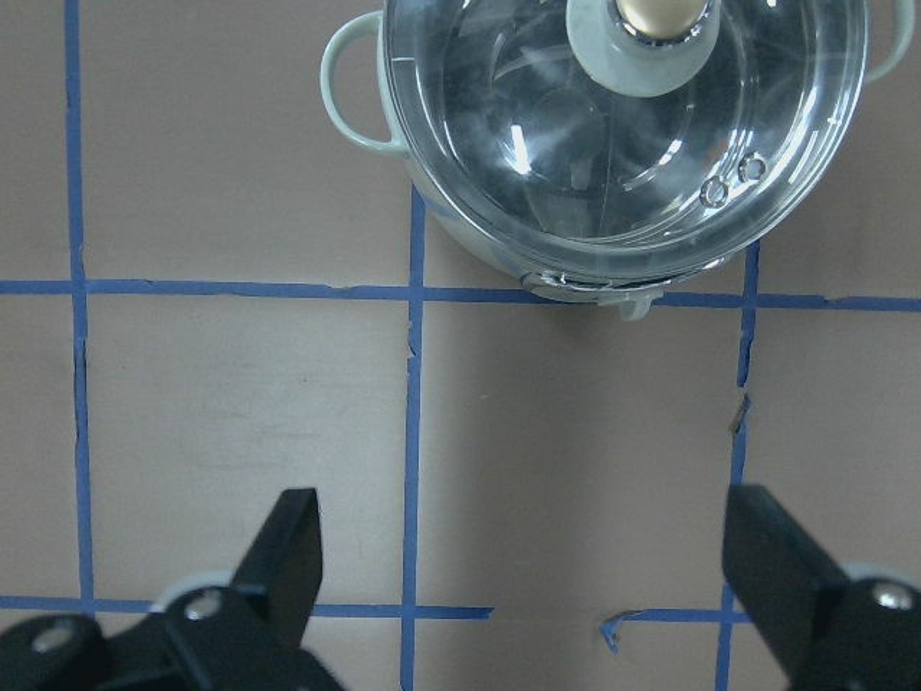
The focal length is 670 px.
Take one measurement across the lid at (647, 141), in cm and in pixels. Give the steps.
Actual size ≈ 21.3 cm
Opposite edges: (407, 141), (839, 141)
Apparent size = 839 - 407 = 432 px
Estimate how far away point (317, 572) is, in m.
0.14
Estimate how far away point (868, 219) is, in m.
0.48
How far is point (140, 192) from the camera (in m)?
0.47
